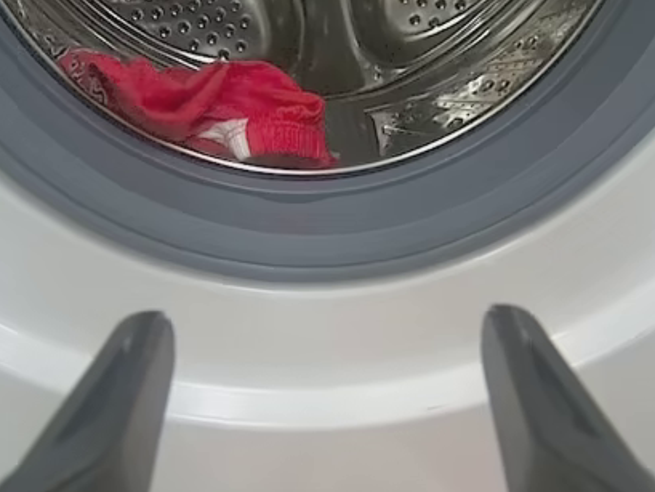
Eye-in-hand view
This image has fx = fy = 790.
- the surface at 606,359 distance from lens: 36 centimetres
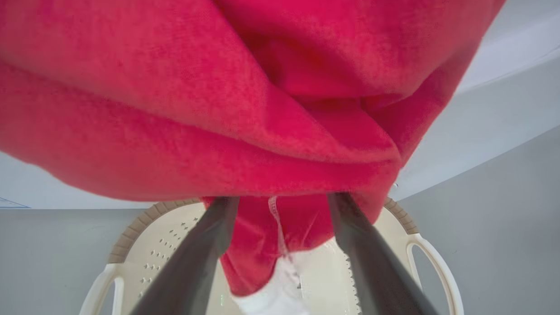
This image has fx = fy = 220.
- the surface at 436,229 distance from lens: 40 centimetres
